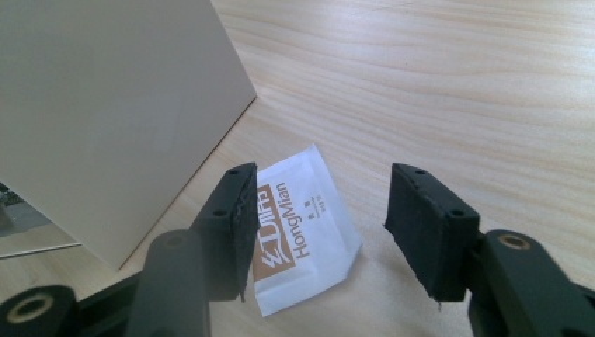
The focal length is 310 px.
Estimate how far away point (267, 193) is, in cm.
15.5
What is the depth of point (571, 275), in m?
0.11
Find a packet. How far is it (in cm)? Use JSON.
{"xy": [309, 242], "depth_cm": 13.7}
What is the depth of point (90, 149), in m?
0.12
